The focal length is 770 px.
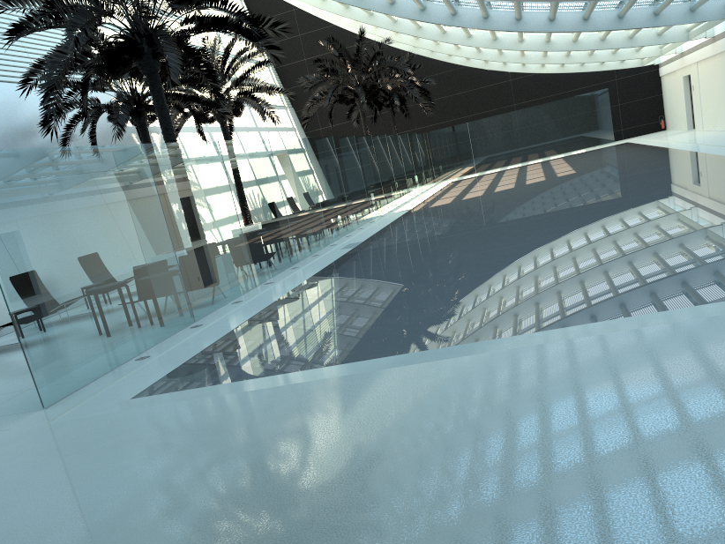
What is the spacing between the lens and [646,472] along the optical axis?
353 centimetres

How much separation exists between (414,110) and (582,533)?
4198cm

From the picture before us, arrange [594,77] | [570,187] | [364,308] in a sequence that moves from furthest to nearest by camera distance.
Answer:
[594,77], [570,187], [364,308]

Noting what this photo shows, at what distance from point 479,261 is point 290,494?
785 cm

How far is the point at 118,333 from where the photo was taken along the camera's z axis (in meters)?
9.57

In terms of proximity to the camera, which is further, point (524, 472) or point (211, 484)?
point (211, 484)

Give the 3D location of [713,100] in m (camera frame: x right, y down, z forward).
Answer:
(13.07, -6.28, 30.44)

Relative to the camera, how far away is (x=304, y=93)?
4497 cm

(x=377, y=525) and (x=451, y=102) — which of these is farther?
(x=451, y=102)

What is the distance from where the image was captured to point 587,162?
2999 centimetres

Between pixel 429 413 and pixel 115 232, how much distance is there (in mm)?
6325

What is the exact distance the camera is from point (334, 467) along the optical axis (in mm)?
4440

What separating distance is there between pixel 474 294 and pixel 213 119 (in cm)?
1984

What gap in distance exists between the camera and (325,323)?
9.43m

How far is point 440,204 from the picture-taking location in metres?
25.7

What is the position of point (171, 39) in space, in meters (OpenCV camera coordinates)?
(-3.16, -3.78, 13.45)

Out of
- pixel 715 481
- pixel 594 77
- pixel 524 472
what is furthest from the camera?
pixel 594 77

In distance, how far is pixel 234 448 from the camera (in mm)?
5220

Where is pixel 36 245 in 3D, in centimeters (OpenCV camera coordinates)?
(-353, -28, 843)

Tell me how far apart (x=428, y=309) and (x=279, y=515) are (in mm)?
5105

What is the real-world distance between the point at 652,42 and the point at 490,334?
25.6 meters

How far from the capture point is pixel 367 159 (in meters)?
26.4
